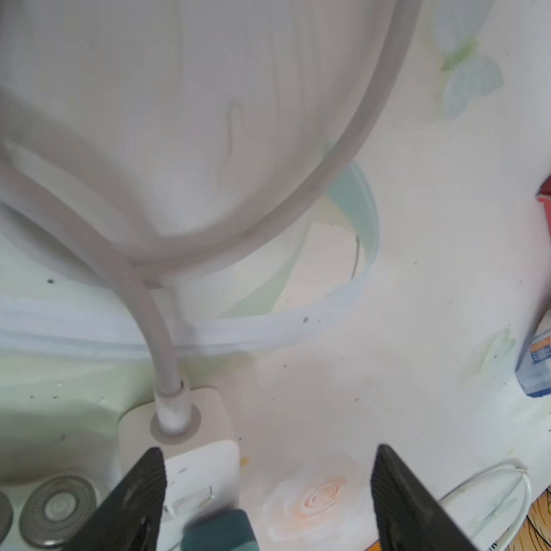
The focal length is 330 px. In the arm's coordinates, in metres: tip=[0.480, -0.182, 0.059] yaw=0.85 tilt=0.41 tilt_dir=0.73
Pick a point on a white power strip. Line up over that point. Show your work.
White power strip: at (202, 456)
Spot straight below the gripper: (226, 359)
Gap right in the image ≈ -0.017 m
Gap up in the image ≈ -0.014 m
Image right, in the arm's axes = (cos(yaw), sin(yaw)) = (cos(0.85), sin(0.85)) = (0.660, 0.751)
Image up, in the arm's axes = (-sin(yaw), cos(yaw)) = (-0.751, 0.660)
Move = gap right × image right + gap up × image up = -0.017 × (0.660, 0.751) + (-0.014) × (-0.751, 0.660) = (-0.001, -0.022) m
Goal = tip + move = (0.480, -0.182) + (-0.001, -0.022) = (0.479, -0.204) m
Distance to move = √((-0.001)² + (-0.022)²) = 0.022 m
Lined up before the move (within 0.02 m)? 0.022 ≥ 0.02, so no
